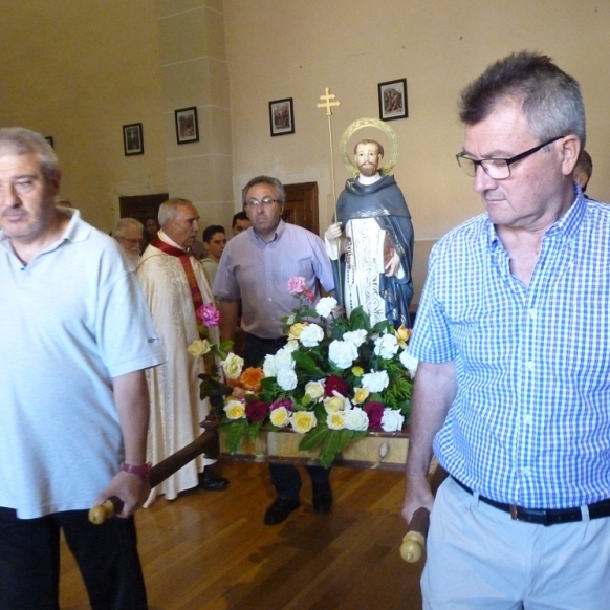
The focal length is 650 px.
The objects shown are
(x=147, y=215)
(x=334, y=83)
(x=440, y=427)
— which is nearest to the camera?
(x=440, y=427)

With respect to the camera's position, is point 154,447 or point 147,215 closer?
point 154,447

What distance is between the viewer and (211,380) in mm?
2384

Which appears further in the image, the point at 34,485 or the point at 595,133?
the point at 595,133

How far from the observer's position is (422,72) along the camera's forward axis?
607 cm

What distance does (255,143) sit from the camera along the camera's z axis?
7.16 meters

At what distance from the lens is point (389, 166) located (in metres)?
3.05

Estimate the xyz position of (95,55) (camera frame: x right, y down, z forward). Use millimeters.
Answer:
(-2592, -3099, 8083)

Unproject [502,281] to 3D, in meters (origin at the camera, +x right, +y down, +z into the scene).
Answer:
(0.39, -0.05, 1.28)

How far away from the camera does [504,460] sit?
1.26 metres

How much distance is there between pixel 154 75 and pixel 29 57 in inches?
84.8

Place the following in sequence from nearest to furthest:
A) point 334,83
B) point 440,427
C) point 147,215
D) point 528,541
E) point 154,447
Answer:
point 528,541 < point 440,427 < point 154,447 < point 334,83 < point 147,215

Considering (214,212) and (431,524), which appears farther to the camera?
(214,212)

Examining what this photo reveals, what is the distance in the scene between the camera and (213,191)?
710 centimetres

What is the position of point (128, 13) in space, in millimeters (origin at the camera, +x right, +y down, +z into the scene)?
(-2101, -3473, 7756)

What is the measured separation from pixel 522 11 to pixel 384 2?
1.34m

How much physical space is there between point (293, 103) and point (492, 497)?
6131 mm

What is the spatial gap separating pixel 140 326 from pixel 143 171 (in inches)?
267

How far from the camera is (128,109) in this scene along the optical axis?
26.2 feet

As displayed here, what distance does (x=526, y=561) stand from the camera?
4.05ft

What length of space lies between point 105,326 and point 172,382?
2.14 meters

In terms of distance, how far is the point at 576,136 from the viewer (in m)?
1.20

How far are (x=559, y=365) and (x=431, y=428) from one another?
14.7 inches
